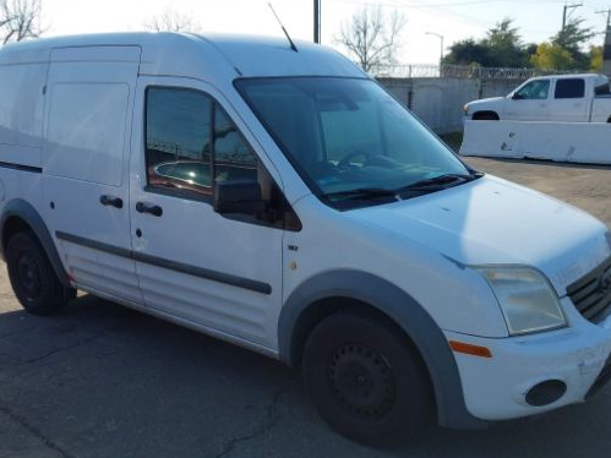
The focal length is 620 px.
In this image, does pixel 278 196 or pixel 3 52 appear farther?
pixel 3 52

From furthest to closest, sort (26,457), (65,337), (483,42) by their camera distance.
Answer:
(483,42) > (65,337) > (26,457)

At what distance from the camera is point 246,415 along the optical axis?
11.7 feet

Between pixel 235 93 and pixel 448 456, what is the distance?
2260mm

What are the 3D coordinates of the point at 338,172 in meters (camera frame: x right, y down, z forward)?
(0.19, -0.32, 3.50)

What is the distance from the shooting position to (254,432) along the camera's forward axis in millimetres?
3384

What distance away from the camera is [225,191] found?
10.4ft

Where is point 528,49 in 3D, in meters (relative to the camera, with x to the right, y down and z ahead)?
(25.96, -20.88, 72.86)

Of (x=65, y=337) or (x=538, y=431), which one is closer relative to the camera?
(x=538, y=431)

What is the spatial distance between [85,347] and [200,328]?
47.7 inches

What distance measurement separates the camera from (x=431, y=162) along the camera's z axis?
157 inches

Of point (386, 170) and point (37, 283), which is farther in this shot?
point (37, 283)

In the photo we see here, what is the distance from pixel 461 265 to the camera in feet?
9.00

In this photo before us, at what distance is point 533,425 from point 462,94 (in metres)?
24.0

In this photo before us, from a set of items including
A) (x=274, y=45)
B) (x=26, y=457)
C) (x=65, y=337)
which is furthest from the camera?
(x=65, y=337)

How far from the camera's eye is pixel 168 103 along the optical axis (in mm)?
3884

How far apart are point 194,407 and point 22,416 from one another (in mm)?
981

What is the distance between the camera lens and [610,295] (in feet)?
10.6

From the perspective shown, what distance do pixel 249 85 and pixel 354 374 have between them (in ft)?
5.64

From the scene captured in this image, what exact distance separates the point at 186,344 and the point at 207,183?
1.49 meters

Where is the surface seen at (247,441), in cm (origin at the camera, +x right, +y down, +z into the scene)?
(-31, 114, 330)

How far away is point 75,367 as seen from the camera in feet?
13.9

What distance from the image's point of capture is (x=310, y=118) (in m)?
3.70
